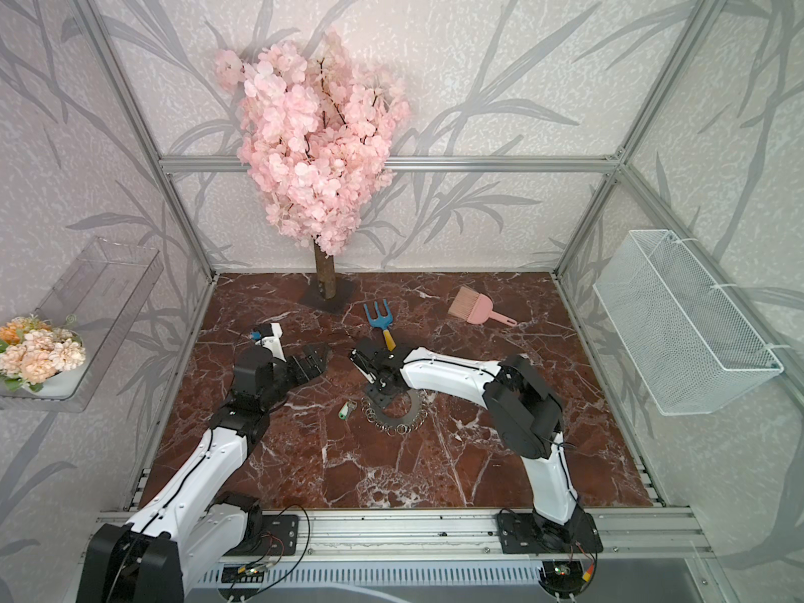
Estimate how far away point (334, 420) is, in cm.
90.8
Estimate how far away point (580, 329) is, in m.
1.147
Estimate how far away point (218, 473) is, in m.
0.519
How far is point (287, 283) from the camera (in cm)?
121.1
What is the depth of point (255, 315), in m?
1.135
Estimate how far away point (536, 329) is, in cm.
108.5
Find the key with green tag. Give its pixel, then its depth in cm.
(349, 405), 93.0 cm
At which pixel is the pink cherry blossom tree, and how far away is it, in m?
(316, 154), 0.761 m
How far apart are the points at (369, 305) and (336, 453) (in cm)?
44.4
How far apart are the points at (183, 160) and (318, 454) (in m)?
0.796
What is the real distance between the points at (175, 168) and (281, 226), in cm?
41.4
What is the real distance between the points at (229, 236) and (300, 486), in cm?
75.9
